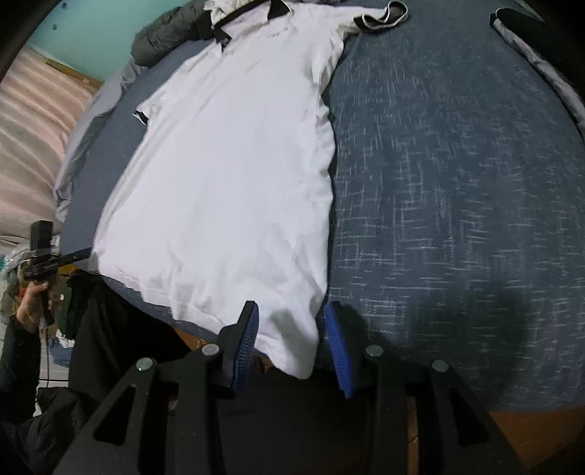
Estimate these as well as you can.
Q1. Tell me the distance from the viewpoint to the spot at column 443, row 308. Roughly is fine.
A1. around 101mm

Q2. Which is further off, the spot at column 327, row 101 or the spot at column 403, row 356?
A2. the spot at column 327, row 101

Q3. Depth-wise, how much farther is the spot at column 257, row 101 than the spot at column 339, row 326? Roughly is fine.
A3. around 123mm

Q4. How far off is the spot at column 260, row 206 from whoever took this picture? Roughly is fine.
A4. around 173mm

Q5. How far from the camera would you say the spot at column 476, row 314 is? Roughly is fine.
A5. around 90mm

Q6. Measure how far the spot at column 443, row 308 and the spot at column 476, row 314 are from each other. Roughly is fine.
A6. around 22mm

